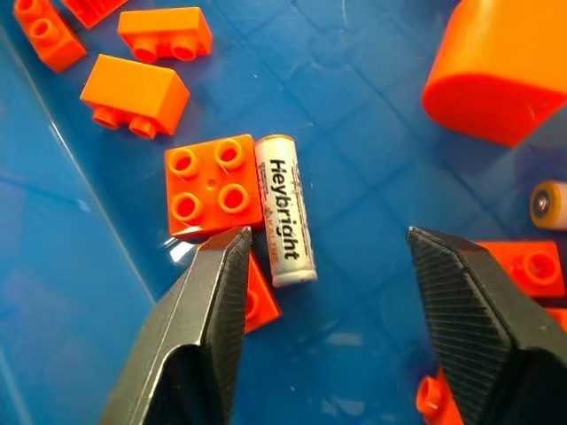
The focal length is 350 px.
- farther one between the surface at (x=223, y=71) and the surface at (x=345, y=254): surface at (x=223, y=71)
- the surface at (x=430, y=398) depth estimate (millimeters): 100
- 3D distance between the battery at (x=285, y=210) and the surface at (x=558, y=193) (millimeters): 90
